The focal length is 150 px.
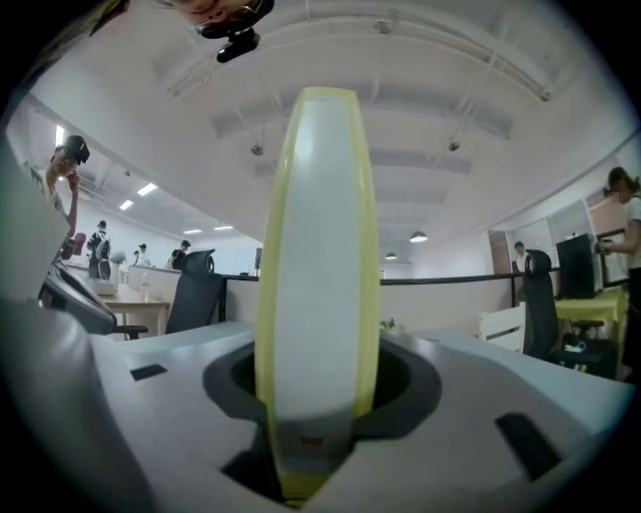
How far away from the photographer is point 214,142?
2.098m

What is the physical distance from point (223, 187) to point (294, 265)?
11.635ft

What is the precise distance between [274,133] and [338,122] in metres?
3.183

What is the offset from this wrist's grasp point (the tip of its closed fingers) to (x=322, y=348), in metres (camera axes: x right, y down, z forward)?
(0.007, -0.013, -0.049)

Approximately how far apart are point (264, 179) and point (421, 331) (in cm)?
430.0

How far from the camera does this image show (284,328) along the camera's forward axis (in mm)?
60

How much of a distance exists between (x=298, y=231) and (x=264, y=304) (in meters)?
0.037

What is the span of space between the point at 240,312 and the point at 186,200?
8.139ft

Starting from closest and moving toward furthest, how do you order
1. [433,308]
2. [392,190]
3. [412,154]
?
[433,308] → [412,154] → [392,190]

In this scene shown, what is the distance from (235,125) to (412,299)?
3474mm

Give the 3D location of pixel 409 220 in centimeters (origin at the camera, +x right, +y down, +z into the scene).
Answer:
(297.5, -109.8, 472.4)

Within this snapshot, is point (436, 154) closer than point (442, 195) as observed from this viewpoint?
Yes

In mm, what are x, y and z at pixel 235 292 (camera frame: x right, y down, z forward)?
(-490, 222, 774)

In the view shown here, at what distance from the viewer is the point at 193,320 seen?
0.591 metres

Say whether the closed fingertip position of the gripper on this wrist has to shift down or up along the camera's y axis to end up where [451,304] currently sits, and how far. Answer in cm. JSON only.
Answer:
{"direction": "down", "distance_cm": 19.8}

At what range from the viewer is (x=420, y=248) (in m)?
5.380

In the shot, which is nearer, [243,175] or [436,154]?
[436,154]

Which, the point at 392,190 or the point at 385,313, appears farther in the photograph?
the point at 392,190

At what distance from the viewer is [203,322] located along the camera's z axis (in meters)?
0.566

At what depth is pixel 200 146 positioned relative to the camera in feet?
6.118

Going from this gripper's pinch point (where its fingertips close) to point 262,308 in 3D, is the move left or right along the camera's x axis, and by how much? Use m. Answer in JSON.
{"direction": "left", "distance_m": 0.020}

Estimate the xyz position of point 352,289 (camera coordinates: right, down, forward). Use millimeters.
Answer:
(13, 16, 65)

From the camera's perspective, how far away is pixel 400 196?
3.836 meters

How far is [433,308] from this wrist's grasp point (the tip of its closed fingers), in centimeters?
75.7

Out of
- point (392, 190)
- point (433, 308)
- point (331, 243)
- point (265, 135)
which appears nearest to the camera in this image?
point (331, 243)

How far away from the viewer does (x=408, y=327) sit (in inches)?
23.83

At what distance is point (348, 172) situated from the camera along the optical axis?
2.85 inches
